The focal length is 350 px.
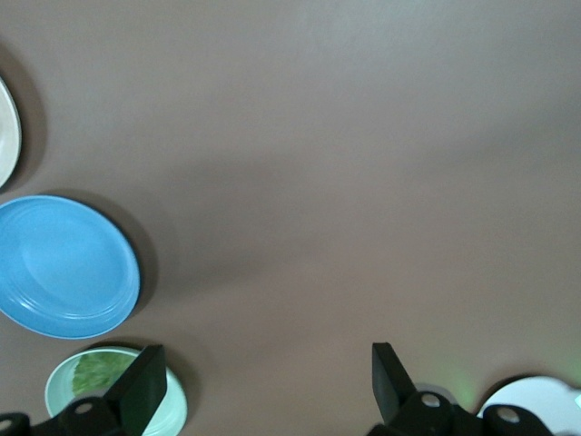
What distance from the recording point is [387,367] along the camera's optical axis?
0.12 m

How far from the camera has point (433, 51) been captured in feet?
1.23

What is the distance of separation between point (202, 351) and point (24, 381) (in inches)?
10.70

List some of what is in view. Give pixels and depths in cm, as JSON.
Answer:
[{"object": "lettuce", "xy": [98, 372], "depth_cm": 49.6}]

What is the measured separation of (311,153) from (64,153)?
0.29 m

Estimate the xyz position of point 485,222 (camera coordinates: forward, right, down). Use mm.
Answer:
(446, 246, 3)

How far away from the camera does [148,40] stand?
367 mm

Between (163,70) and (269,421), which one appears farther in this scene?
(269,421)

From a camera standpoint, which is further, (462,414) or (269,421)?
(269,421)

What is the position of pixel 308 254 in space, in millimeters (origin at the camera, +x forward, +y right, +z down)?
(456, 20, 46)

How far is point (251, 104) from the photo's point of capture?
1.284 feet

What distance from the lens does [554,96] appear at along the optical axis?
39.5 centimetres

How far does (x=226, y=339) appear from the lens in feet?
1.64

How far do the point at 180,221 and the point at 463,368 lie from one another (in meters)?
0.46

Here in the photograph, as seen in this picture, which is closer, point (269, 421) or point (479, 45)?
point (479, 45)

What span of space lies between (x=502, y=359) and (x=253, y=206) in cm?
43.4

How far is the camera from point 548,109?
399mm

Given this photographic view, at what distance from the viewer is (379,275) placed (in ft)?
1.54
